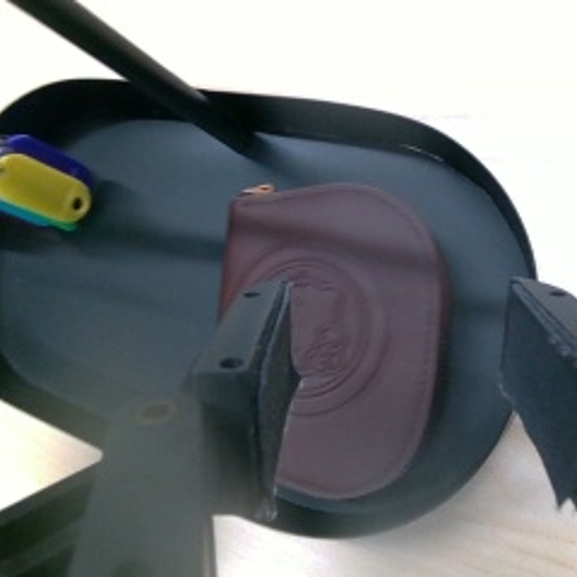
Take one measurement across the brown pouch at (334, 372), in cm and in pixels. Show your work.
Physical span ≈ 10.8 cm
Edge pixels: (334, 183), (334, 498)
Span in pixels = 498 - 183 = 315 px
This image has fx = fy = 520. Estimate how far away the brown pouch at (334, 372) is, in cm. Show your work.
Distance from the camera = focal length * physical span / span in pixels = 520 * 10.8 / 315 = 17.8 cm
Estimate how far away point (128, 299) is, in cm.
25.0
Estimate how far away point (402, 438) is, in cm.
17.1
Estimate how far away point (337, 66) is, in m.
0.234
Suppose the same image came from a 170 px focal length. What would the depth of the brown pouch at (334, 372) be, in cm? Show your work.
Distance from the camera = focal length * physical span / span in pixels = 170 * 10.8 / 315 = 5.8 cm
